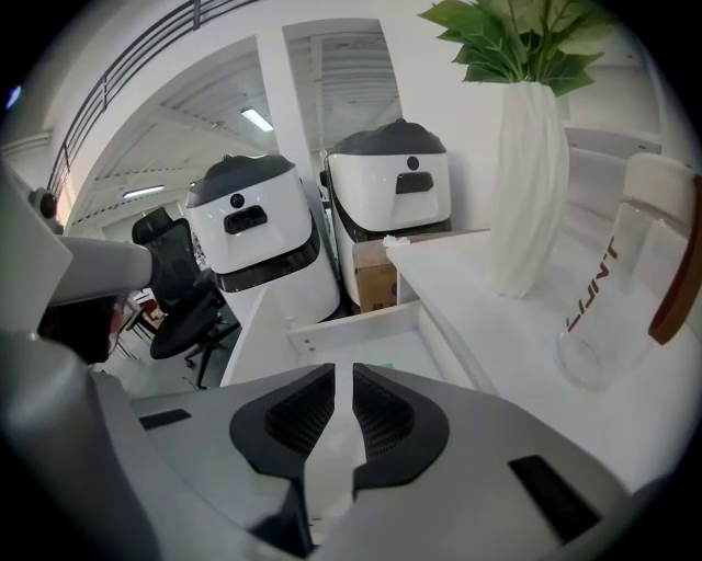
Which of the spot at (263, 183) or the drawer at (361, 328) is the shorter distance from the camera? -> the drawer at (361, 328)
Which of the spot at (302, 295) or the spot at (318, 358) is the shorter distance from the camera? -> the spot at (318, 358)
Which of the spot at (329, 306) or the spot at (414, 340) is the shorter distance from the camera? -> the spot at (414, 340)
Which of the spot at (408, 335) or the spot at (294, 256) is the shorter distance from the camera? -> the spot at (408, 335)
